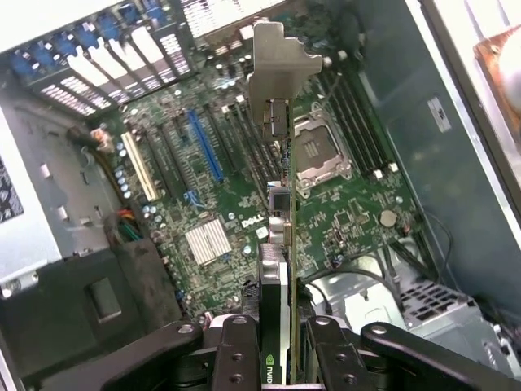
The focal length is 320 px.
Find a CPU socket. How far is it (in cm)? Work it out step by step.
Position in the image: (322, 159)
Edges: (299, 118), (326, 180)
Apparent size = sqrt((326 - 299)^2 + (180 - 118)^2) = 68 px
Real size: about 8.2 cm
Depth = focal length * real size / apparent size = 320 * 8.2 / 68 = 38.6 cm
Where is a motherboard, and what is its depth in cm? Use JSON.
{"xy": [192, 162], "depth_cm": 38.9}
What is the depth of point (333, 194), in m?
0.389
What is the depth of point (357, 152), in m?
0.388
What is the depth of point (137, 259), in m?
0.305
